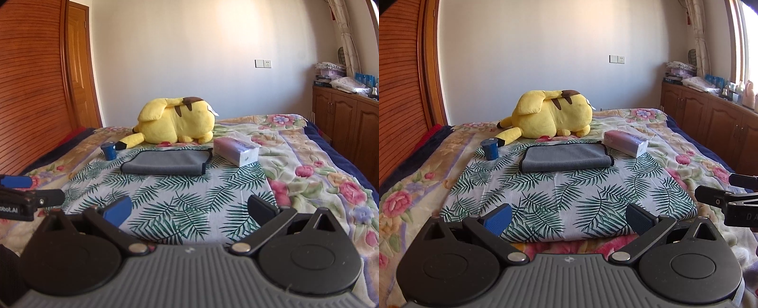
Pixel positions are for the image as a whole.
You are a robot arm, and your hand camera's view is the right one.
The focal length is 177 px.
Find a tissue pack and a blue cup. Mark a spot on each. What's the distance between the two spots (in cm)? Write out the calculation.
Tissue pack: pixel (625, 143), depth ≈ 61.7 cm
Blue cup: pixel (489, 149), depth ≈ 58.2 cm
Difference across the image ≈ 48.7 cm
Depth difference = 61.7 - 58.2 = 3.5 cm
Straight-line distance = sqrt(difference across the image^2 + depth difference^2) = sqrt(48.7^2 + 3.5^2) = 48.8 cm
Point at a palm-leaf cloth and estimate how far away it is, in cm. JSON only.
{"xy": [568, 194], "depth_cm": 44.4}
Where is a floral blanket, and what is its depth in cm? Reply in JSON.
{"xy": [698, 154], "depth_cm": 66.6}
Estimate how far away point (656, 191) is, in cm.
44.5
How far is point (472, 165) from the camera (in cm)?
56.3
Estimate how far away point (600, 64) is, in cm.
160.1
